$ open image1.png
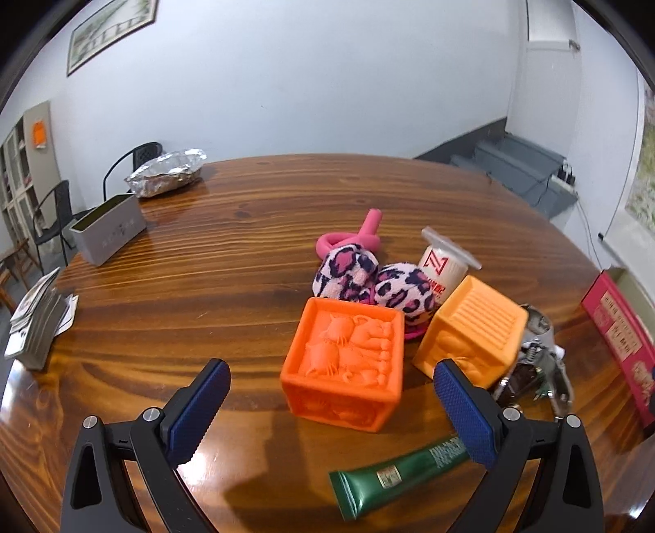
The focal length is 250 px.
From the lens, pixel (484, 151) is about 56.6 inches away.
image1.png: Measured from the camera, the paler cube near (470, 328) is 4.9 inches away.
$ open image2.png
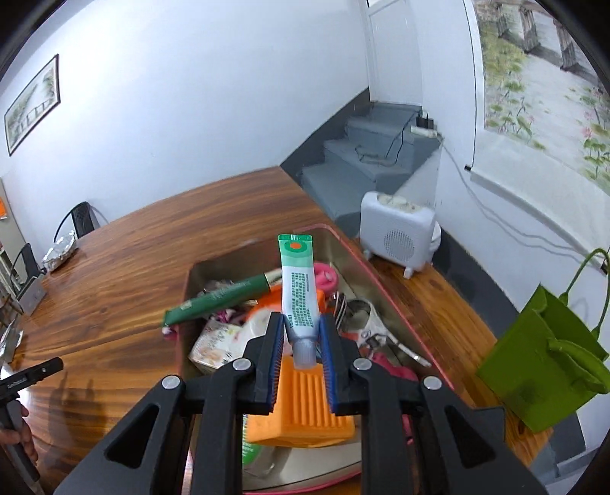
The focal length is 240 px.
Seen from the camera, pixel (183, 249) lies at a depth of 16.2 inches.
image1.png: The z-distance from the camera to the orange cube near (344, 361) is 4.4 inches.
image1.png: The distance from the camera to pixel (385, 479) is 3.7 inches.
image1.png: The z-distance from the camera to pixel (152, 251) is 10.1 inches.
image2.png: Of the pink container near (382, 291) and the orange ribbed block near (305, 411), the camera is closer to the orange ribbed block.
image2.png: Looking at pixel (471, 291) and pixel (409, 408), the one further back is pixel (471, 291).
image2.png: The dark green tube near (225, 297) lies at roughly 7.7 inches from the camera.
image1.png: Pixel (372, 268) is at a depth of 6.8 inches.
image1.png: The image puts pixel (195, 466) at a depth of 4.1 inches.
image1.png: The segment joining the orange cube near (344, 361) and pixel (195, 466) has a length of 4.4 inches.
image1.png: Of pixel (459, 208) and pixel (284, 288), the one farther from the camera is pixel (459, 208).
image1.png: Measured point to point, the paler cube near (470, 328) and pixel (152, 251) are 13.3 inches apart.
